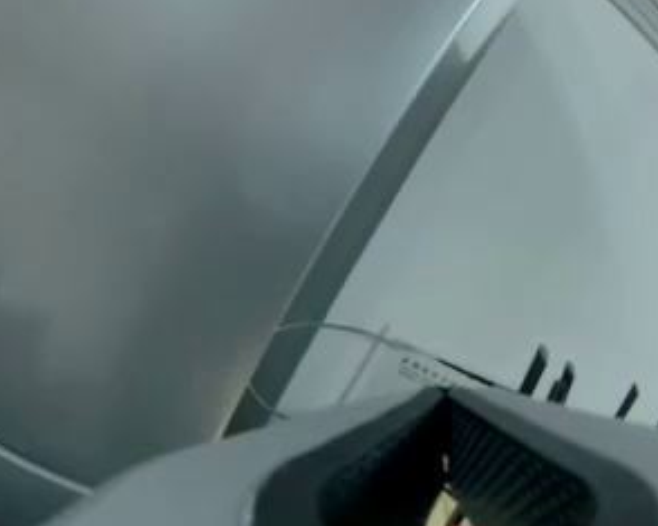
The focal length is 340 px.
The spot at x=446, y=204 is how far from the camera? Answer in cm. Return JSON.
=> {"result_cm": 48.6}
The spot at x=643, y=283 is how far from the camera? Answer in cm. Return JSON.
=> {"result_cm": 48.8}
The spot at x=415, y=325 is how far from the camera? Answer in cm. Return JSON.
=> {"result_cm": 52.9}
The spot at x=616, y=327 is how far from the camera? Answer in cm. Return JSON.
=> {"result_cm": 51.1}
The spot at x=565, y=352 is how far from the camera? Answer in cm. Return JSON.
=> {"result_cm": 52.9}
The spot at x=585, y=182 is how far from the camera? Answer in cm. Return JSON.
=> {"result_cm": 45.6}
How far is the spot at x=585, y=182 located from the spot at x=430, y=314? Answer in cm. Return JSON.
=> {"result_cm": 35.7}
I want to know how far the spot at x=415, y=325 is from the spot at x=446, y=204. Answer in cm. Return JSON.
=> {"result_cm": 20.1}
